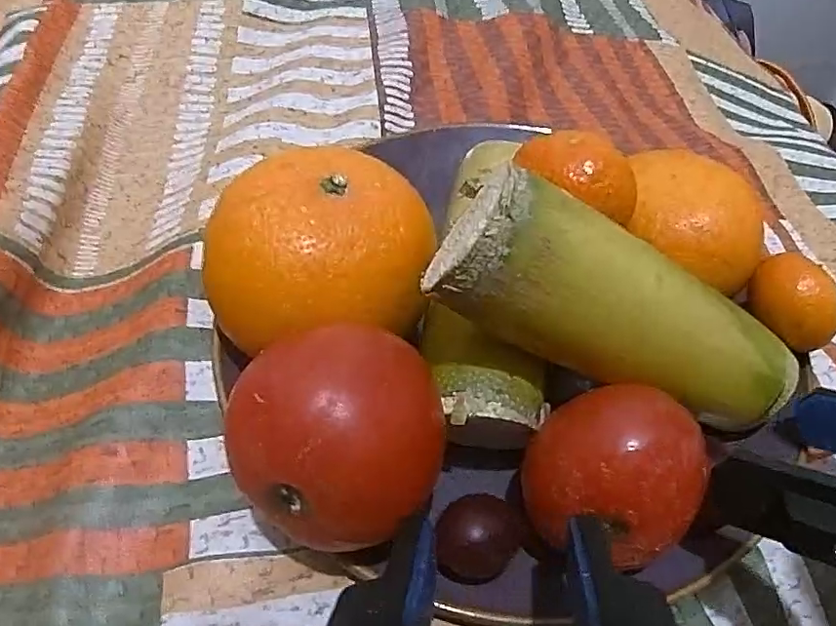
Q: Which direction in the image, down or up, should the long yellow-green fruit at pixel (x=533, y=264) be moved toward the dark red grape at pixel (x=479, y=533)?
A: down
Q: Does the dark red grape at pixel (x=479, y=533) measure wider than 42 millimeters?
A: nope
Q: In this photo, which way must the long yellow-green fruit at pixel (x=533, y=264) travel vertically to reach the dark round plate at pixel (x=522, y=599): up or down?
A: down
